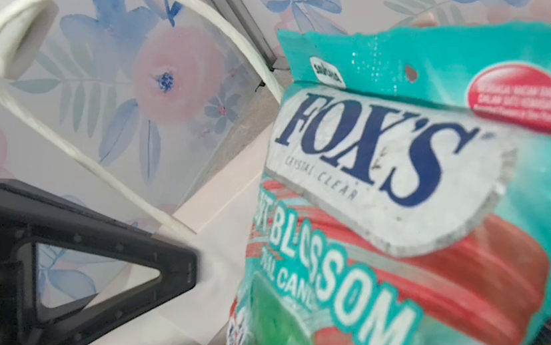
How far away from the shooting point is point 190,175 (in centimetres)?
71.5

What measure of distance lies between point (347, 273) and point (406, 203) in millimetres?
17

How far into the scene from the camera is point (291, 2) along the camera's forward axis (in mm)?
619

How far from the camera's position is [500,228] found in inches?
2.59

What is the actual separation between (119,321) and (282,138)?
0.11 meters

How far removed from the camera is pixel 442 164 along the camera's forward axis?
0.08 metres

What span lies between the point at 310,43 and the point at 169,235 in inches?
4.53

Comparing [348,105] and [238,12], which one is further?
[238,12]

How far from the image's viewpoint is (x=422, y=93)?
9.3 centimetres

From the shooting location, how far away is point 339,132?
0.11 m

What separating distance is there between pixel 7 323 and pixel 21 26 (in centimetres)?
9.7

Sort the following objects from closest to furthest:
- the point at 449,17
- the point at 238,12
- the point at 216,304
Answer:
the point at 216,304 → the point at 449,17 → the point at 238,12

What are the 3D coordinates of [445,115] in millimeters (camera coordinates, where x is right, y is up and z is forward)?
(34, 10, 84)

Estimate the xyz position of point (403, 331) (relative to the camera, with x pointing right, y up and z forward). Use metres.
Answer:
(0.022, -0.025, 0.072)

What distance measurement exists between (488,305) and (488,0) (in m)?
0.45

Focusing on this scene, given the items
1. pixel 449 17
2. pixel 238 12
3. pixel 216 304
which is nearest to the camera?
pixel 216 304

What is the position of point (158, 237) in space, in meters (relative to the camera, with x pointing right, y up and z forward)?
(-0.048, -0.026, 0.206)

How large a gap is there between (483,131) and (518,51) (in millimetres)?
14

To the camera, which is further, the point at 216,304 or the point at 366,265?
the point at 216,304

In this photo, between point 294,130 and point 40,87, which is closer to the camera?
point 294,130

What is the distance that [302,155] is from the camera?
11.4 centimetres

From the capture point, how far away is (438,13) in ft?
1.58

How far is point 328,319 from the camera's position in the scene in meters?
0.09
